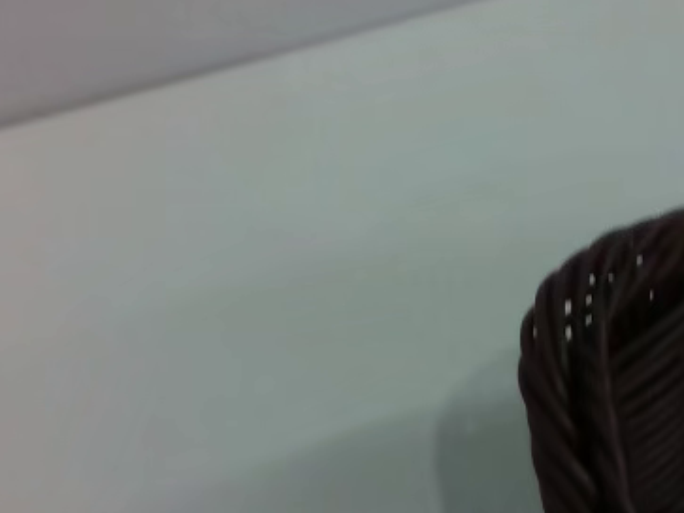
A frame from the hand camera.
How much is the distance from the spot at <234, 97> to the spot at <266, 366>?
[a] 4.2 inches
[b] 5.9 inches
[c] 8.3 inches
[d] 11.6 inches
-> b
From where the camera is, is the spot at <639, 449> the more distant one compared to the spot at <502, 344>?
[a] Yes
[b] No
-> b
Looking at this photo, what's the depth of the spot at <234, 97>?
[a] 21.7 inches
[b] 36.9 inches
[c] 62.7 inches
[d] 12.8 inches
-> a
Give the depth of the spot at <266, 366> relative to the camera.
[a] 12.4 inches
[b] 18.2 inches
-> b
